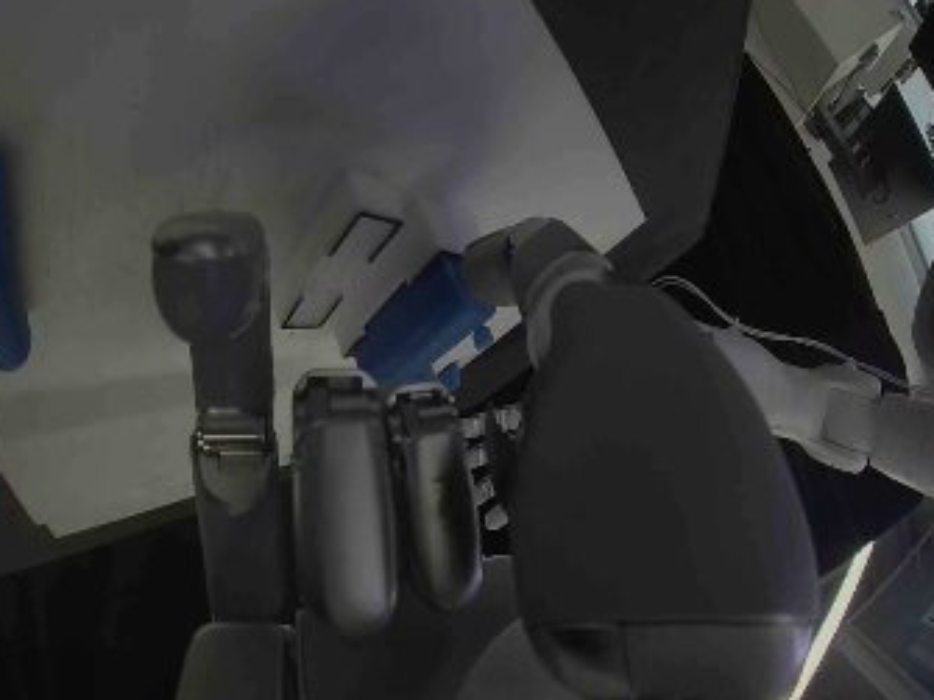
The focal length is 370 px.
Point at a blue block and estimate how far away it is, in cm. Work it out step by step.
Pixel: (427, 316)
Edges: (392, 296), (449, 348)
Size in pixels = √((449 - 392)² + (348 - 296)²) = 77 px
Real size ≈ 2.8 cm
Distance from the camera = focal length × real size / size in pixels = 370 × 2.8 / 77 = 13.5 cm
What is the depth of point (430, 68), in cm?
8.9
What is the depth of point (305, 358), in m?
0.187
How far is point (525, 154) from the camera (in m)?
0.144
